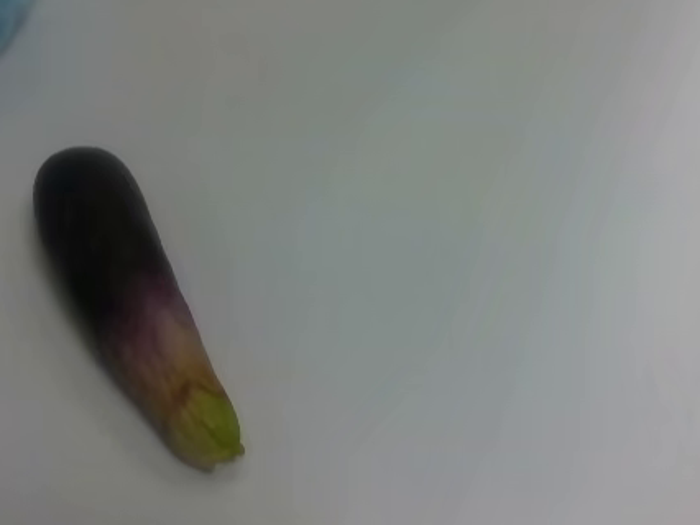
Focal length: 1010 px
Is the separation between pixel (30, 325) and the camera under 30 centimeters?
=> No.
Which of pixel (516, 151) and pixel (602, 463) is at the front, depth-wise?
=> Pixel (602, 463).
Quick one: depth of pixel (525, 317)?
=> 41.4 centimeters.
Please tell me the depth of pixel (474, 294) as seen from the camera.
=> 42.2 centimeters.
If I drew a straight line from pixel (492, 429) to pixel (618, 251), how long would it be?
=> 9.9 centimeters.
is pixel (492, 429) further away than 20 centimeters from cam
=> Yes.
